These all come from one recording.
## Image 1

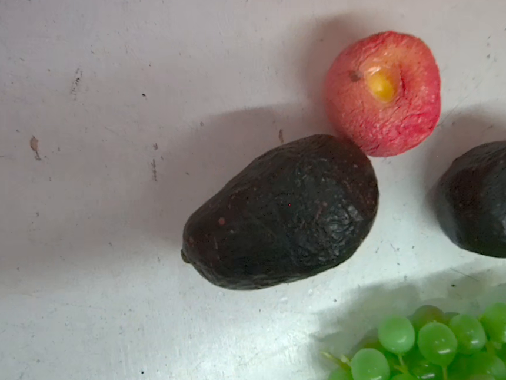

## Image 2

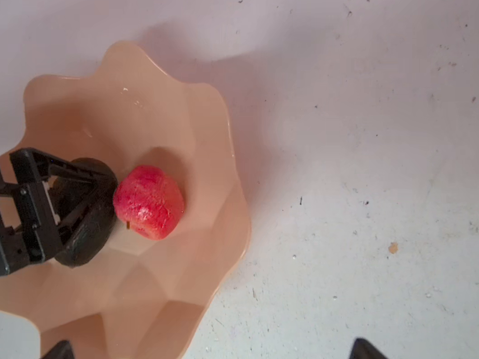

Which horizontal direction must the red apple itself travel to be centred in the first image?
left
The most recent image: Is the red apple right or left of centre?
left
